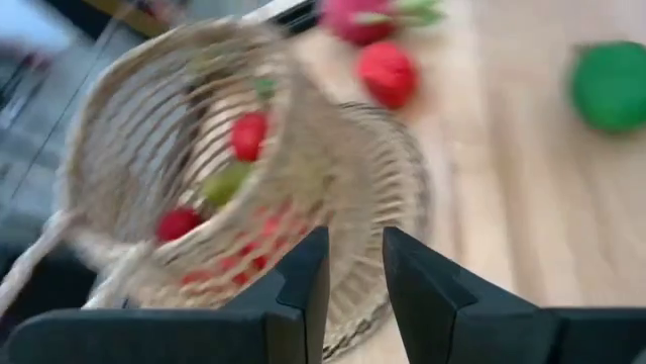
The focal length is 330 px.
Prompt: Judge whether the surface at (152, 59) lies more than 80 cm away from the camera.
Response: No.

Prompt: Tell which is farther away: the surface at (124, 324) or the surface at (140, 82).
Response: The surface at (140, 82).

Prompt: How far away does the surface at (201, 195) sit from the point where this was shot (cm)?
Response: About 53.6 cm.

